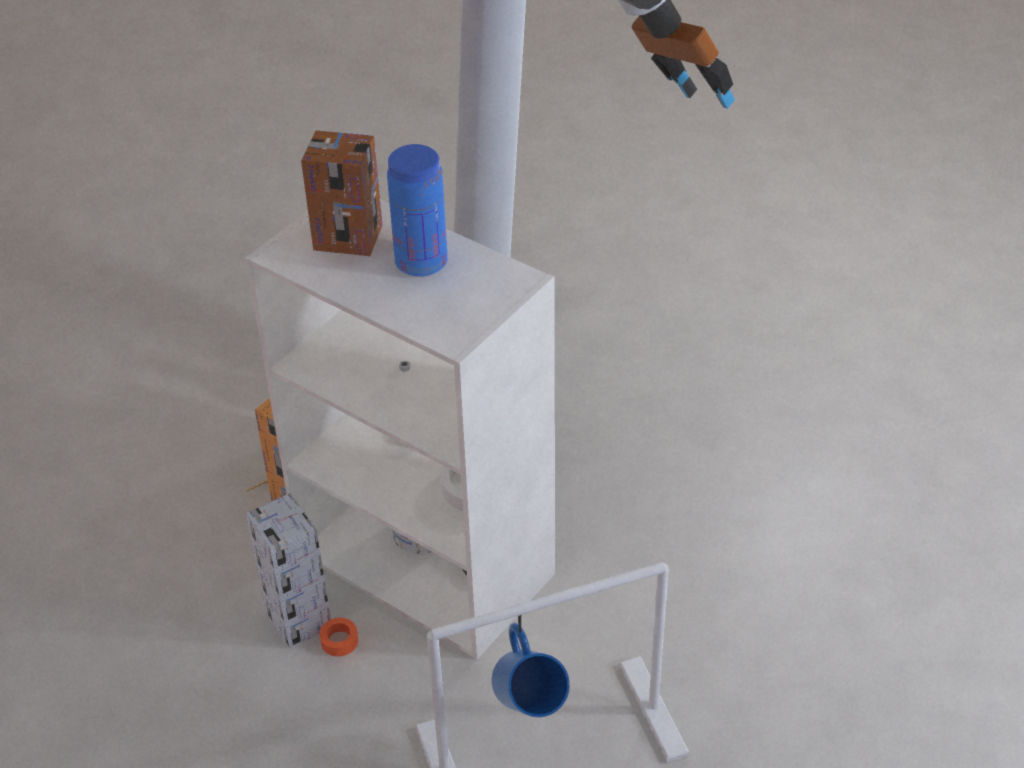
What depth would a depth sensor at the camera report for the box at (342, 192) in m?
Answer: 1.85m
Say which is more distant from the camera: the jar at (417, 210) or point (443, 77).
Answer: point (443, 77)
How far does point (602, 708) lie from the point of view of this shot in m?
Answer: 2.09m
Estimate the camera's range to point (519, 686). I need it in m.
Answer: 1.94m
